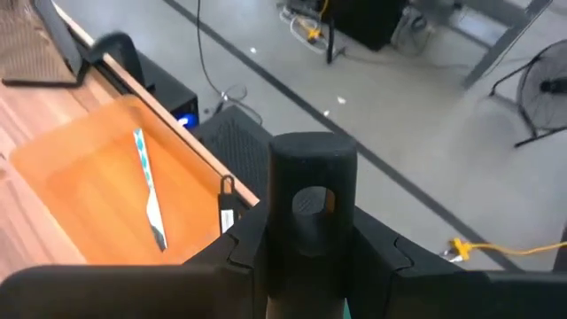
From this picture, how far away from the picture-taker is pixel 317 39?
2.245m

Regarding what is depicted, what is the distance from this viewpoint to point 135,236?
41.3cm

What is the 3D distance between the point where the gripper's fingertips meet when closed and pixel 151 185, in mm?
405

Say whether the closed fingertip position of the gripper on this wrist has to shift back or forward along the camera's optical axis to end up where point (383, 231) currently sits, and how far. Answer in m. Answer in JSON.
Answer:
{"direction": "back", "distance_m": 0.033}

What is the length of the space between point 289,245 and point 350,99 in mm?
1948

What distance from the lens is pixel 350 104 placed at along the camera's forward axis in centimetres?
189.3

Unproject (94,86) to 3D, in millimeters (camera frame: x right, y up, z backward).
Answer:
(-361, 145, -551)

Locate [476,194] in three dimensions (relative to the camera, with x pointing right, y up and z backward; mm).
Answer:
(1128, -192, -1647)

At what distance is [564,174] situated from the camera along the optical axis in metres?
1.850

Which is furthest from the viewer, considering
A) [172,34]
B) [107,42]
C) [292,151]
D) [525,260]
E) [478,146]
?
[172,34]

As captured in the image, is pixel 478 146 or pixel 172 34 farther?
pixel 172 34

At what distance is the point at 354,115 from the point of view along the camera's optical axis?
184.0cm

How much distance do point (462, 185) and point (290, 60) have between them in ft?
4.506

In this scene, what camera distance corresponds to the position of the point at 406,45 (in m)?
2.380

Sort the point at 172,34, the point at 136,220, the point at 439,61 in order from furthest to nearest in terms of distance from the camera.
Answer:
1. the point at 439,61
2. the point at 172,34
3. the point at 136,220

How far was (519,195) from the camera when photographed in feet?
5.561

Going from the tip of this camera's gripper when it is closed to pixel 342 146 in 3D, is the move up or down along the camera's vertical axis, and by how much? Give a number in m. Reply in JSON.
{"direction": "up", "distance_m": 0.022}

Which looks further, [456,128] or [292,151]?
[456,128]

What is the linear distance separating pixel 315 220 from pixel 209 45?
2.157m

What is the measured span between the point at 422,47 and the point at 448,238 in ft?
5.593

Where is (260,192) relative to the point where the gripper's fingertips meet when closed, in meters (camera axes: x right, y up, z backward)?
(-0.058, -0.055, -0.562)

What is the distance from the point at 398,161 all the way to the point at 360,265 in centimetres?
174.1

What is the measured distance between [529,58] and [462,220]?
2000 millimetres

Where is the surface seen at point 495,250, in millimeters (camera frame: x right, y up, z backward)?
(1108, -459, -1467)

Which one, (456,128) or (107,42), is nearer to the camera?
(107,42)

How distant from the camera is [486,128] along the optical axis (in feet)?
6.523

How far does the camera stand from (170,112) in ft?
3.252
